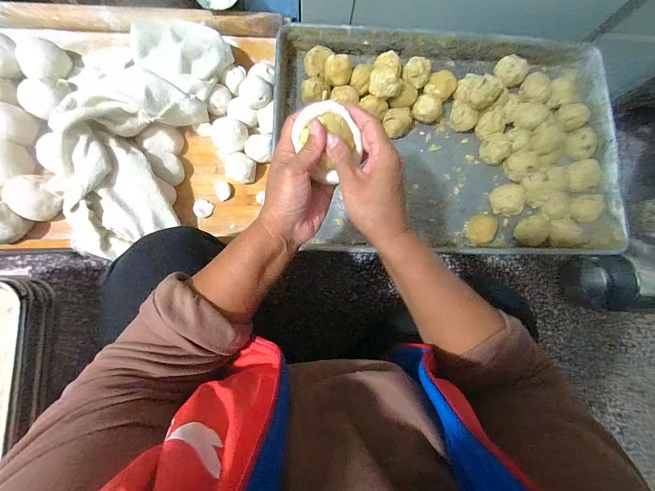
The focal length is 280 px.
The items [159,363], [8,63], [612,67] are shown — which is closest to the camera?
[159,363]

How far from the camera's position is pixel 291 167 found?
26.7 centimetres

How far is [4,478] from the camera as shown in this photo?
15.8 cm

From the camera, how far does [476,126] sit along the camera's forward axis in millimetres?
505

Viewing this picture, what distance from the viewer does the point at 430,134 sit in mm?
521

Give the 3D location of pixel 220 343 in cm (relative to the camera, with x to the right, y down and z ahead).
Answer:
(-10.0, 9.2, 26.2)

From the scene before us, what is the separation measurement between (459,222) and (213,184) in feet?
1.435

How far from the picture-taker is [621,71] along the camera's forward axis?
0.689 meters

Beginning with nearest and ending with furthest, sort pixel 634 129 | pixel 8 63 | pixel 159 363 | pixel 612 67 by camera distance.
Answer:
pixel 159 363, pixel 8 63, pixel 612 67, pixel 634 129

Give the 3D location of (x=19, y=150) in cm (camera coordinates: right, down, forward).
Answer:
(-49.6, -15.3, 44.9)

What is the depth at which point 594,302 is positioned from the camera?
76.3 centimetres

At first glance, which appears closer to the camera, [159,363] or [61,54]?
[159,363]

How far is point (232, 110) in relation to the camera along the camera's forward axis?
0.486 meters

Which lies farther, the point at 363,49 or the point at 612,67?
the point at 612,67

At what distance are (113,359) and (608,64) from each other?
1150mm

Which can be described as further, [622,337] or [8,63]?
[622,337]

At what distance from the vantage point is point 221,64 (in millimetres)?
462

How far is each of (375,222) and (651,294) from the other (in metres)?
0.972

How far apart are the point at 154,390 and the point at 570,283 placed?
0.955m

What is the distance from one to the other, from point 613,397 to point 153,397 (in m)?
1.085

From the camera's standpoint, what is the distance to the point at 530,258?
770 millimetres

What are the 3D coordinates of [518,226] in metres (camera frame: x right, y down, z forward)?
(0.325, -0.033, 0.474)

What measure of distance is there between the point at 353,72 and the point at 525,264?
676 mm
